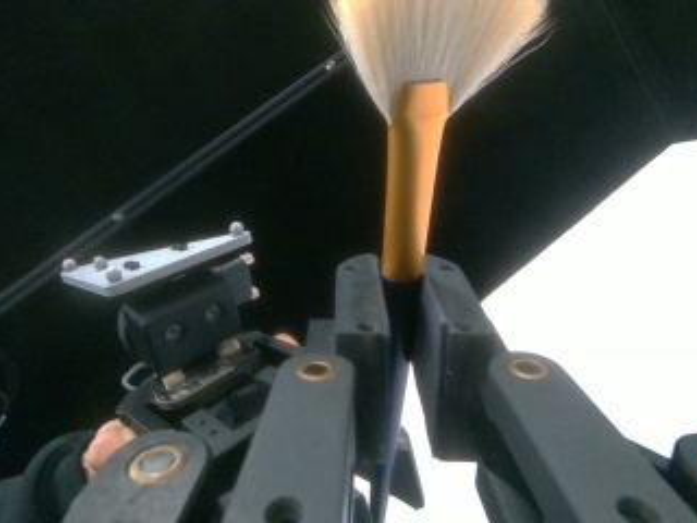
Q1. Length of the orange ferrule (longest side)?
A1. 39 mm

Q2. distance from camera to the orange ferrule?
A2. 85 mm

